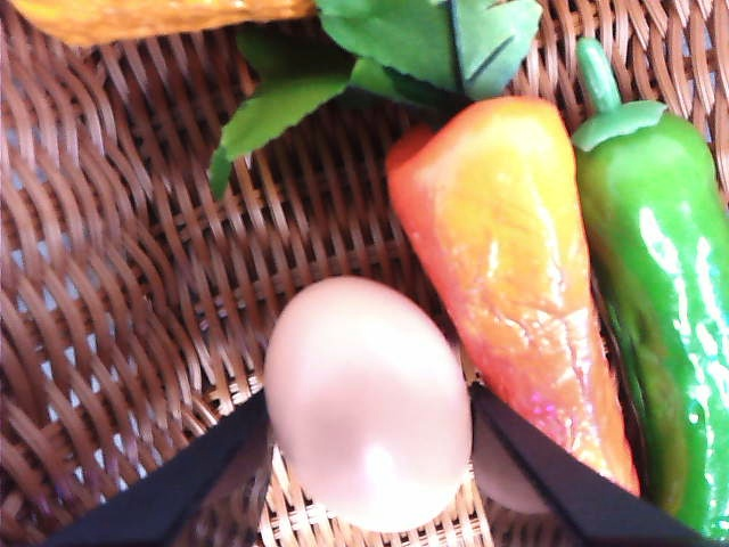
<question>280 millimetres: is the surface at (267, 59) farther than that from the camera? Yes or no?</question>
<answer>no</answer>
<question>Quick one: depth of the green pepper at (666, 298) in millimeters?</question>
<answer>about 113 millimetres</answer>
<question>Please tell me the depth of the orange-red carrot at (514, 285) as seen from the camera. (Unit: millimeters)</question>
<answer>about 104 millimetres</answer>
